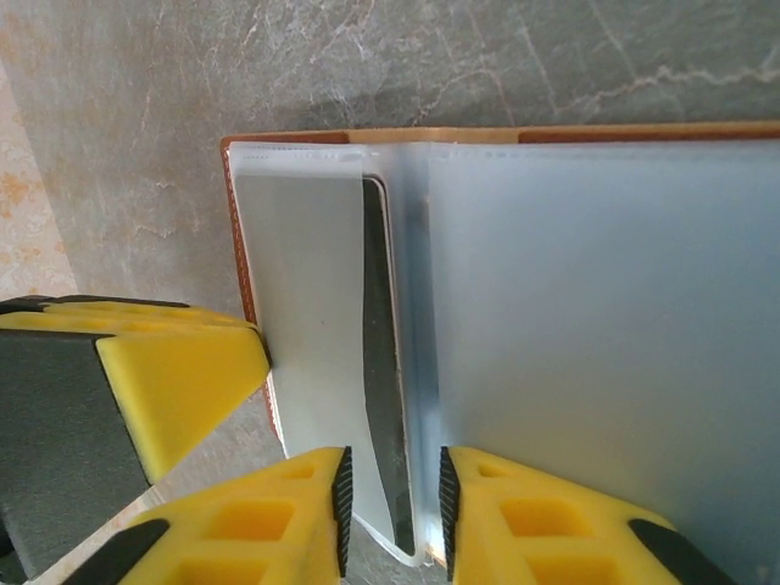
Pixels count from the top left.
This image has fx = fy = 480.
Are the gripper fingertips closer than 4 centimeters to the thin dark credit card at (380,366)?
yes
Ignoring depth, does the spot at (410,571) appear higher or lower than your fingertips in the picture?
lower
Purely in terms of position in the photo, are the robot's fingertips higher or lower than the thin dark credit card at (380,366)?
lower
